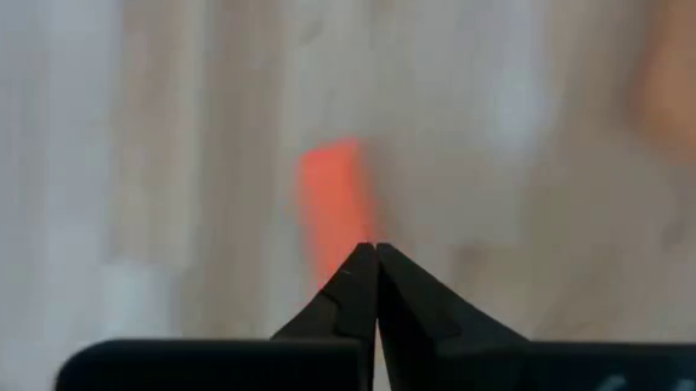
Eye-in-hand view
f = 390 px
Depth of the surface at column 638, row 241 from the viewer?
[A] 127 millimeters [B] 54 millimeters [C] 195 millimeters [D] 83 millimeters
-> [A] 127 millimeters
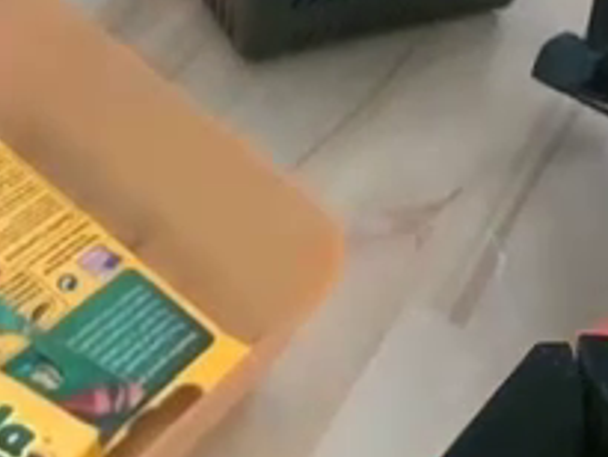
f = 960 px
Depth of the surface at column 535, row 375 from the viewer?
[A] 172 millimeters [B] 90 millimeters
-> [B] 90 millimeters
